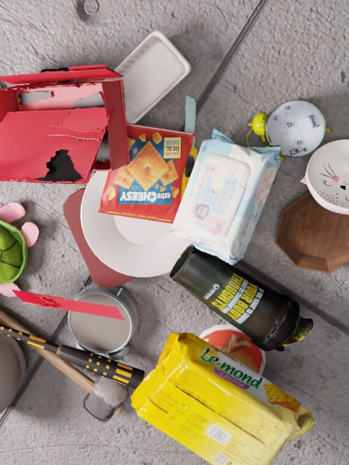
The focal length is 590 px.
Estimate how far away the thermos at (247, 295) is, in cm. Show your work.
Edge pixels: (182, 252), (300, 340)
True span across the line of sight ≈ 23.3 cm
Span in pixels = sqrt((300 - 182)^2 + (340 - 252)^2) = 147 px
Depth = focal length * true span / span in pixels = 590 * 23.3 / 147 = 93.5 cm
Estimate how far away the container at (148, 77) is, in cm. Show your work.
Edge pixels: (126, 120), (188, 62)
True span across the line of sight ≈ 13.1 cm
Span in pixels = sqrt((188 - 126)^2 + (120 - 62)^2) = 85 px
Depth = focal length * true span / span in pixels = 590 * 13.1 / 85 = 90.9 cm
